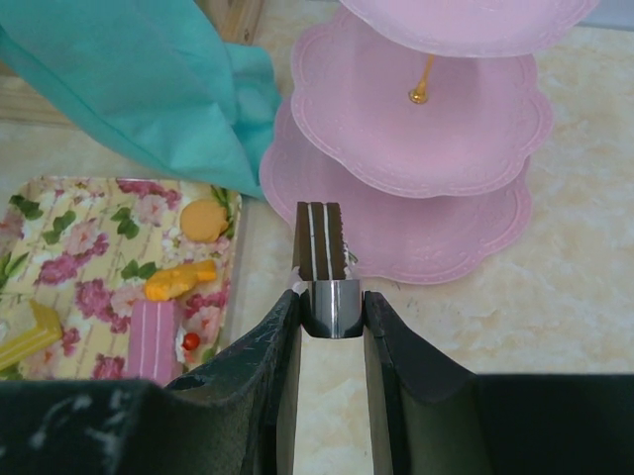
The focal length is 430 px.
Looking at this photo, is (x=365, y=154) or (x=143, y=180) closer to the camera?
(x=365, y=154)

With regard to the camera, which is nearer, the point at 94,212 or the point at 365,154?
the point at 365,154

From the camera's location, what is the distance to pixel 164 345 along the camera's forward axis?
0.33 meters

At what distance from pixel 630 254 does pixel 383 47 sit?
295 millimetres

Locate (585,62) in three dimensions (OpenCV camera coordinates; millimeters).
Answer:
(323, -211, 489)

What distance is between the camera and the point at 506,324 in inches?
13.92

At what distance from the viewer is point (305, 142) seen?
1.430ft

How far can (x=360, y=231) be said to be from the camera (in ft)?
1.30

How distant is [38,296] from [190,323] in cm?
13.5

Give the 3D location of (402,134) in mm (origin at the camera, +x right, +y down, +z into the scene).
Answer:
(64, -77, 316)

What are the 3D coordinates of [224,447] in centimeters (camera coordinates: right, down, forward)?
(-1.1, 2.6, 5.3)

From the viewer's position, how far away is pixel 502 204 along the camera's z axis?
1.285ft

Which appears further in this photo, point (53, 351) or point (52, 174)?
point (52, 174)

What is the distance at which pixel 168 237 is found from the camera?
400 mm

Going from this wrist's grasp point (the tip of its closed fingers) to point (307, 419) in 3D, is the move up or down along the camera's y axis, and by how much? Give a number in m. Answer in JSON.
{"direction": "down", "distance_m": 0.118}

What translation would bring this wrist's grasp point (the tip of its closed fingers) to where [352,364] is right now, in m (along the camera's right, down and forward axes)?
(0.022, 0.082, 0.197)

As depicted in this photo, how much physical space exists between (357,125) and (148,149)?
0.16m

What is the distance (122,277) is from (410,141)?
0.27m

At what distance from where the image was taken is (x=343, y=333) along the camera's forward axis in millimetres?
130

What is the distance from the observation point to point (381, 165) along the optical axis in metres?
0.30

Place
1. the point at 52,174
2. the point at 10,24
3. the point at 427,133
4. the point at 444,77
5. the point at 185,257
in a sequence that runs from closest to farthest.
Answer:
the point at 10,24 < the point at 427,133 < the point at 444,77 < the point at 185,257 < the point at 52,174

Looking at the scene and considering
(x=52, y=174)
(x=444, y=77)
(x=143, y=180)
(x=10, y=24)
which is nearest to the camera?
(x=10, y=24)

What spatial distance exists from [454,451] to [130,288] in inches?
14.82

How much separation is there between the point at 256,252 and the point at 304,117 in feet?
0.46

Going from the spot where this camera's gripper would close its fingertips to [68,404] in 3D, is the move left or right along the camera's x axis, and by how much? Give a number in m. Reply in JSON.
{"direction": "left", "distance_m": 0.026}

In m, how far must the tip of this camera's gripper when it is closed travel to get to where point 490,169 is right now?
0.20

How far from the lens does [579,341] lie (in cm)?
34.3
